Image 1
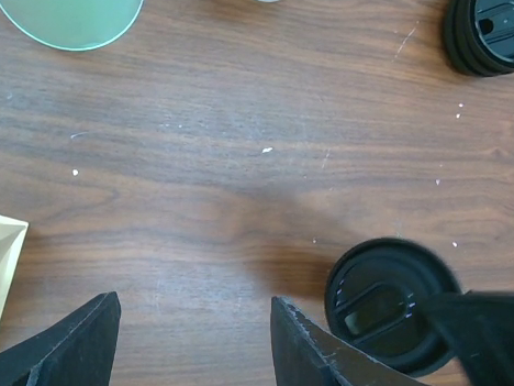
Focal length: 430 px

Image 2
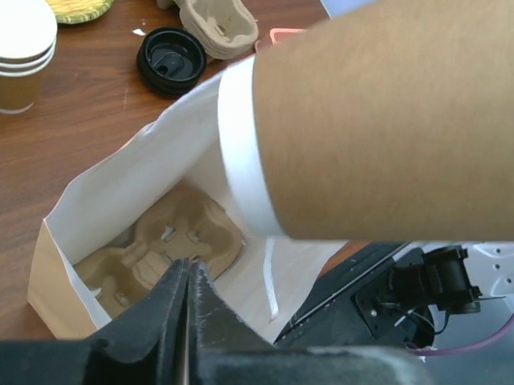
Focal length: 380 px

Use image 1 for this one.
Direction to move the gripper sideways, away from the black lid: left.
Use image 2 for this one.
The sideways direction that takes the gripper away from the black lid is right.
